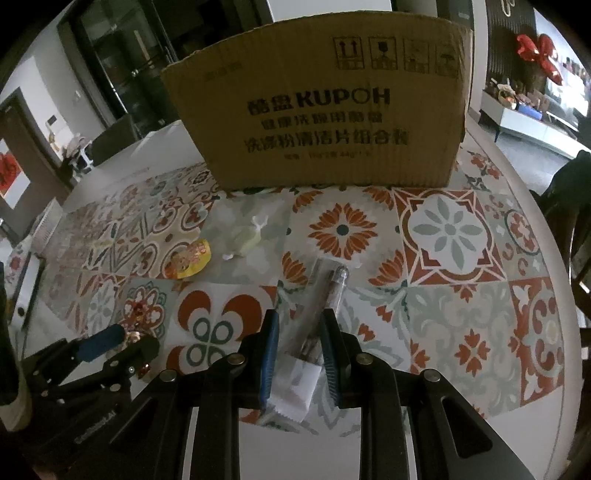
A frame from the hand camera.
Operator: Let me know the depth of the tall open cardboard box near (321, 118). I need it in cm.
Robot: 14.5 cm
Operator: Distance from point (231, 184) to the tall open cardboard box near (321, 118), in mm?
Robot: 120 mm
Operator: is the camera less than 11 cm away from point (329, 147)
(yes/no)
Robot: No
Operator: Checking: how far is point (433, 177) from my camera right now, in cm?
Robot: 16.7 cm
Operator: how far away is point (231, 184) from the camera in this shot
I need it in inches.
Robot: 8.8 in
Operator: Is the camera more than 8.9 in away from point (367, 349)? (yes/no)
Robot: No
